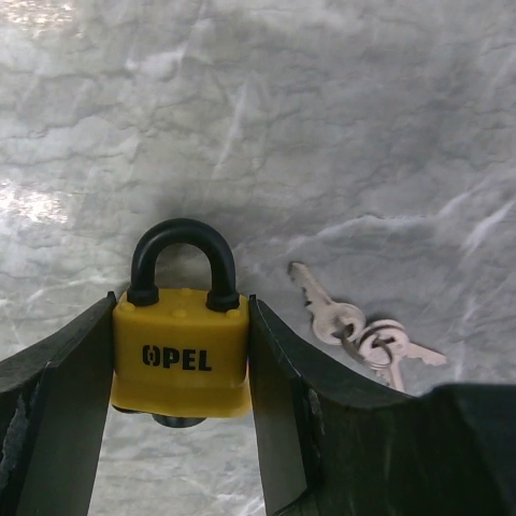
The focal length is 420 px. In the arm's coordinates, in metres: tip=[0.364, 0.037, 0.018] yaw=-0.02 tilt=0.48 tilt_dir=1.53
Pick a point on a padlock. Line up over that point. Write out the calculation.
Padlock: pixel (180, 338)
Going straight down, the gripper lands at: (180, 308)
Offset right in the picture ≈ 0.000 m
Offset up in the picture ≈ 0.002 m
Picture right, in the arm's axes = (cos(yaw), sin(yaw)) = (cos(-0.02), sin(-0.02)) = (1.000, -0.020)
Picture up, in the arm's axes = (-sin(yaw), cos(yaw)) = (0.020, 1.000)
Move = offset right × picture right + offset up × picture up = 0.000 × (1.000, -0.020) + 0.002 × (0.020, 1.000) = (0.000, 0.002) m
Goal = tip + move = (0.364, 0.037) + (0.000, 0.002) = (0.364, 0.039) m
Length of the move = √(0.000² + 0.002²) = 0.002 m
Lined up before moving (within 0.02 m)? 0.002 < 0.02, so yes
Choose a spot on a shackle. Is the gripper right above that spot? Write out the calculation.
Shackle: pixel (189, 231)
Going straight down, the gripper lands at: (180, 308)
Offset right in the picture ≈ 0.003 m
Offset up in the picture ≈ 0.031 m
Picture right, in the arm's axes = (cos(yaw), sin(yaw)) = (cos(-0.02), sin(-0.02)) = (1.000, -0.020)
Picture up, in the arm's axes = (-sin(yaw), cos(yaw)) = (0.020, 1.000)
Move = offset right × picture right + offset up × picture up = 0.003 × (1.000, -0.020) + 0.031 × (0.020, 1.000) = (0.004, 0.031) m
Goal = tip + move = (0.364, 0.037) + (0.004, 0.031) = (0.368, 0.068) m
Length of the move = √(0.004² + 0.031²) = 0.031 m
Lined up (within 0.02 m)? 0.031 ≥ 0.02, so no
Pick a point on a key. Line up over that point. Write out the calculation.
Key: pixel (332, 316)
Going straight down, the gripper lands at: (180, 308)
Offset right in the picture ≈ 0.056 m
Offset up in the picture ≈ -0.008 m
Picture right, in the arm's axes = (cos(yaw), sin(yaw)) = (cos(-0.02), sin(-0.02)) = (1.000, -0.020)
Picture up, in the arm's axes = (-sin(yaw), cos(yaw)) = (0.020, 1.000)
Move = offset right × picture right + offset up × picture up = 0.056 × (1.000, -0.020) + (-0.008) × (0.020, 1.000) = (0.056, -0.009) m
Goal = tip + move = (0.364, 0.037) + (0.056, -0.009) = (0.420, 0.028) m
Length of the move = √(0.056² + (-0.009)²) = 0.057 m
Lined up before moving (within 0.02 m)? 0.057 ≥ 0.02, so no
